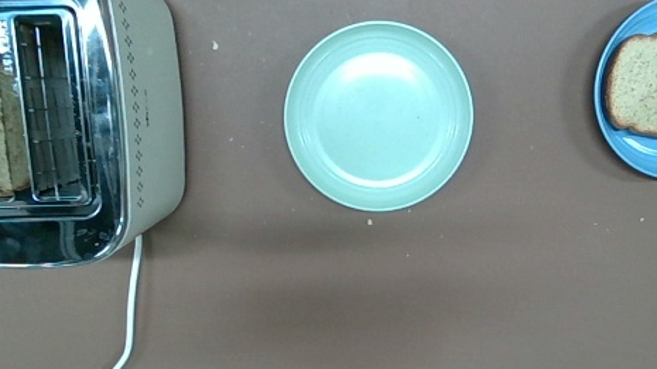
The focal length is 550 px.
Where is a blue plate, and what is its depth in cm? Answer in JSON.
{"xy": [379, 99], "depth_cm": 58.6}
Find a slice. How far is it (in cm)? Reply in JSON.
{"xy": [656, 65], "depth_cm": 57.5}
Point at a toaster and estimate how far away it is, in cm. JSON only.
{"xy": [81, 36], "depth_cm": 39.9}
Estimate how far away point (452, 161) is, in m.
0.587
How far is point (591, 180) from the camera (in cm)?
61.6
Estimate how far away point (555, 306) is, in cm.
64.0
